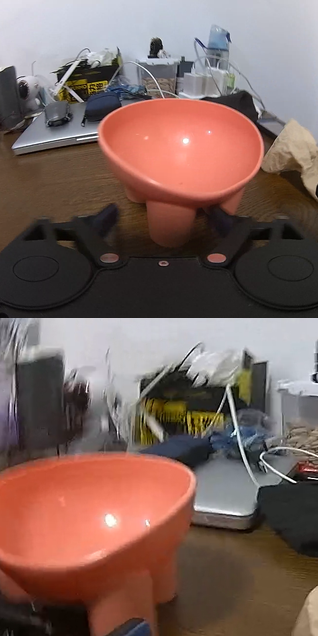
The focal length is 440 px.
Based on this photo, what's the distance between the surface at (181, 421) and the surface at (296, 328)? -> 24.0 cm.
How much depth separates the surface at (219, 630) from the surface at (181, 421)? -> 42.2 cm.
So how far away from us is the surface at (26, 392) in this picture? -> 66.3 cm.
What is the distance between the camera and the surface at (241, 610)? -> 26.3 cm.
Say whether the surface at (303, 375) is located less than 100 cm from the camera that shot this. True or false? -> True.
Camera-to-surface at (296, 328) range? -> 65.4 cm.
